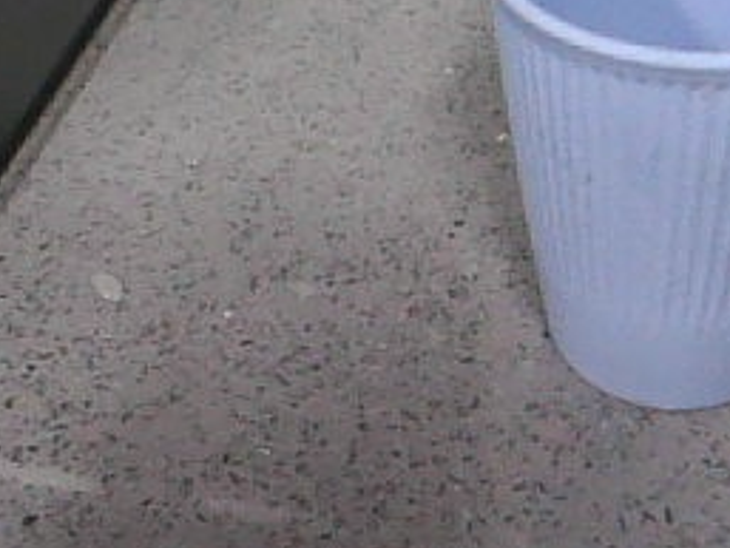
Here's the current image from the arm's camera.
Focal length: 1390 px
1. What's the distance from my viewpoint to the grey counter at pixel 288,509? Roughly is fine.
30 centimeters
2. Which is the far one, the pale blue cup at pixel 711,112 or pixel 313,256?
Pixel 313,256
3. Which one is closer up, pixel 674,97 or pixel 640,339?
Pixel 674,97
4. Determine whether pixel 700,109 is positioned at a distance of less than 40 centimeters from the camera. True or false?
True
5. What is the distance between the camera and pixel 634,157? Roughly is fine.
24 centimeters
6. How far is the grey counter at pixel 288,509 to the pale blue cup at pixel 711,112? Roughly is fine.
13 centimeters
7. Work out how far pixel 262,464 is from the camera's viewpoint. Roughly is fine.
31 centimeters
